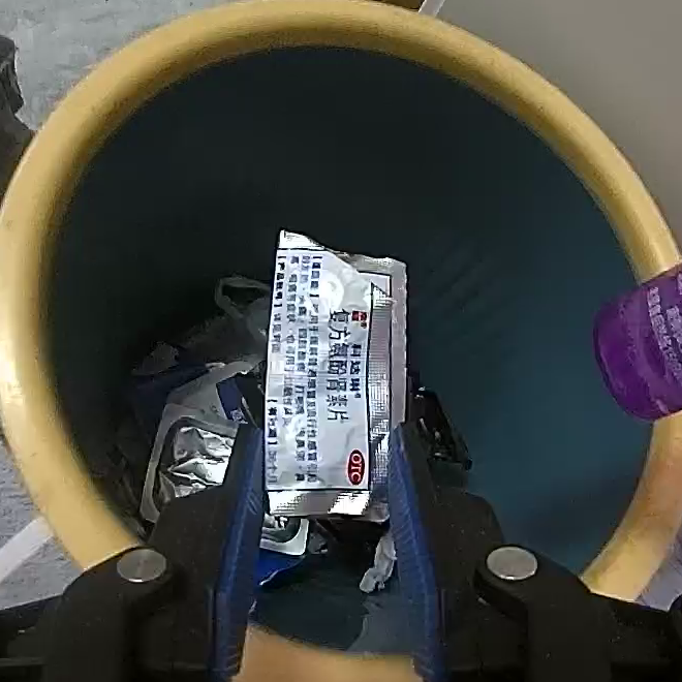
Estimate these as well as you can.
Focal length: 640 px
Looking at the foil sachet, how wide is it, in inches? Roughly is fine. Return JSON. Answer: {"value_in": 1}
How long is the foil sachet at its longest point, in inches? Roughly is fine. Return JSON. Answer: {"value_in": 2}
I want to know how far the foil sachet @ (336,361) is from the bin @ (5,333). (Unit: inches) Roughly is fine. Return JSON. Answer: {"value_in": 4}
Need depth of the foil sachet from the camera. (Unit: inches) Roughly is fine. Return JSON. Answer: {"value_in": 5}
